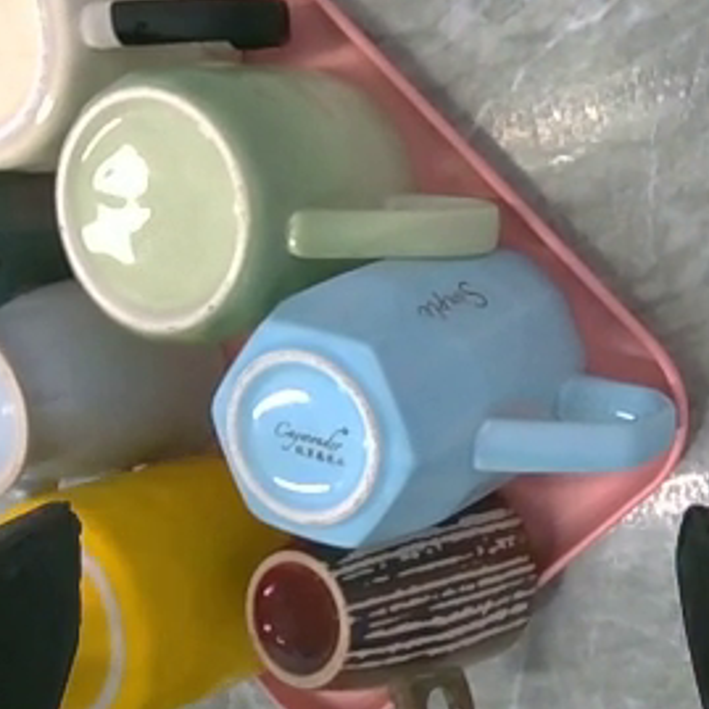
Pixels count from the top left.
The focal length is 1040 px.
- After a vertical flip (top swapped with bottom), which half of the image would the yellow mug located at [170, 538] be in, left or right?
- left
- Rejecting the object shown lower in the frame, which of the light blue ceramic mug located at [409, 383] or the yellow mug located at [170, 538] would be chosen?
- the light blue ceramic mug
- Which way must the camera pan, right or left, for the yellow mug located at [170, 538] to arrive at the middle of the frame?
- left
